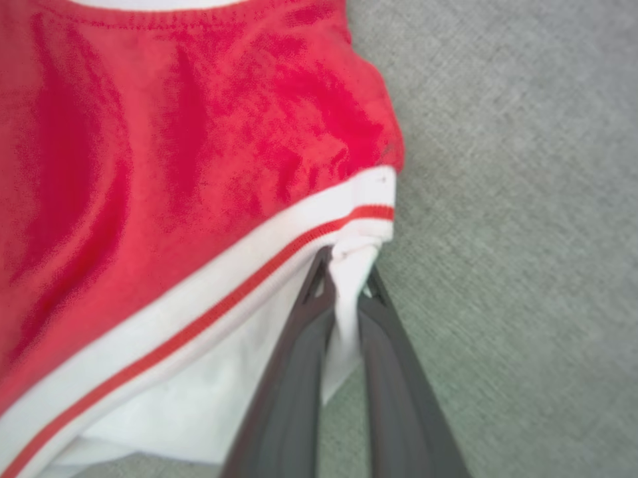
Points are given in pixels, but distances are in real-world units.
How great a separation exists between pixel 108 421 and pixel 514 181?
0.477 feet

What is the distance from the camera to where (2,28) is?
10.0cm

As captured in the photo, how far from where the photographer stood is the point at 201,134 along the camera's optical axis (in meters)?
0.101

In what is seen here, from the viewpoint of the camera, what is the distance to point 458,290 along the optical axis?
10.0cm

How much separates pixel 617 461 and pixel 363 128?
14.3 centimetres

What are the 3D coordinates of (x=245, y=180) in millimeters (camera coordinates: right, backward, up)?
(-22, -99, 18)

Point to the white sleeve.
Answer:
(349, 279)

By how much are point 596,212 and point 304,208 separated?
0.095 meters

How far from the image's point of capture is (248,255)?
0.323 ft

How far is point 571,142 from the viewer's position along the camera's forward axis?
0.098 m

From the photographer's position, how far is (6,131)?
0.332 ft

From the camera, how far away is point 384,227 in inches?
3.48

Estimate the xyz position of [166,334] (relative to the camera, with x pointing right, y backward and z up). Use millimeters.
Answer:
(-45, -98, -28)

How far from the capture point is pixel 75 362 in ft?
0.327
